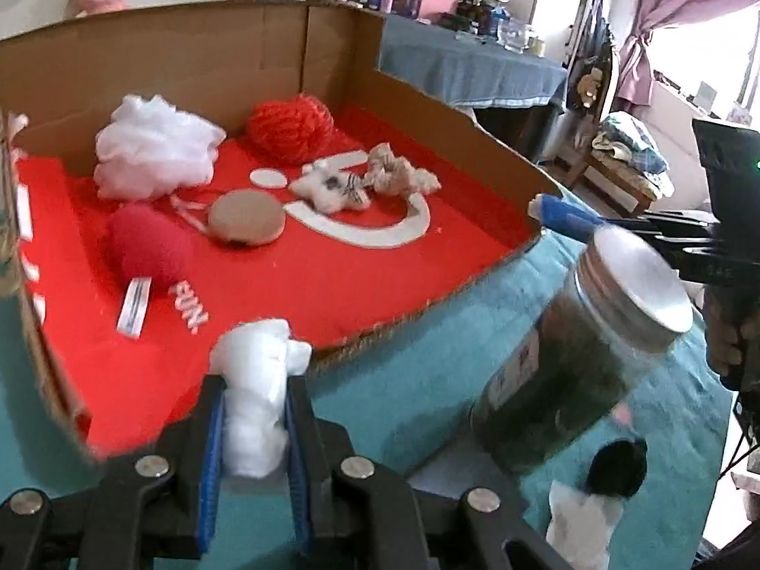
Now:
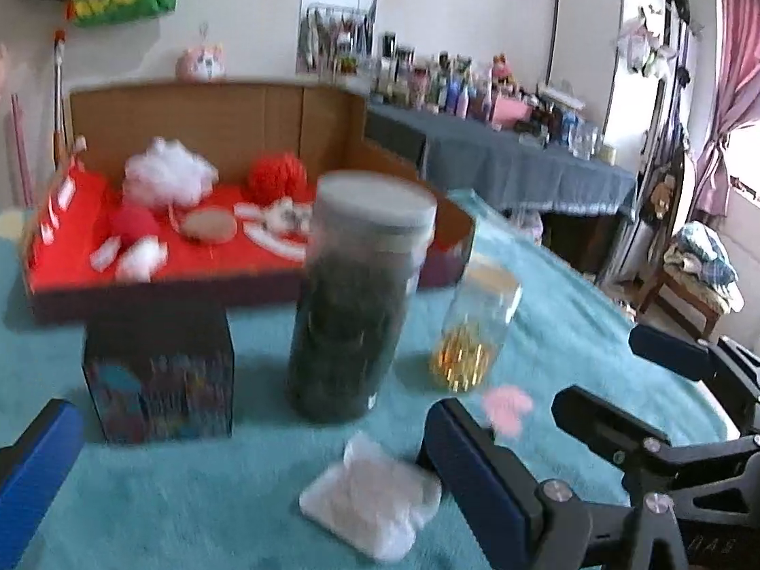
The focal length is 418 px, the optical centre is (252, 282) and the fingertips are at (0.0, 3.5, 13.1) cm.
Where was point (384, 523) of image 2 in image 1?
[601, 558]
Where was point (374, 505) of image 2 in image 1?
[588, 548]
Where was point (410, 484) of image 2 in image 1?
[597, 512]
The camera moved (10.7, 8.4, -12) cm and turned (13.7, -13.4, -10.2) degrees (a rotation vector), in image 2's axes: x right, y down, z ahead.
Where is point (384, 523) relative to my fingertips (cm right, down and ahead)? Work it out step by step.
Match in image 1: (601, 558)
Lens distortion: too large to triangulate
Depth ≈ 16.0 cm
Right of the camera ≈ 6.0 cm
Down from the camera ≈ 10.9 cm
Offset = (right, down, depth) - fingertips = (6.0, 10.9, 16.0) - (0.0, 3.5, 13.1) = (6.0, 7.4, 2.9) cm
If I closed now, would that point be between the fingertips? no
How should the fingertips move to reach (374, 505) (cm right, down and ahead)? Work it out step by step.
Match in image 1: (588, 548)
Lens distortion: too large to triangulate
Depth ≈ 17.0 cm
Right of the camera ≈ 5.7 cm
Down from the camera ≈ 10.5 cm
Offset = (right, down, depth) - fingertips = (5.7, 10.5, 17.0) - (0.0, 3.5, 13.1) = (5.7, 7.0, 3.9) cm
If I closed now, would that point be between the fingertips? no
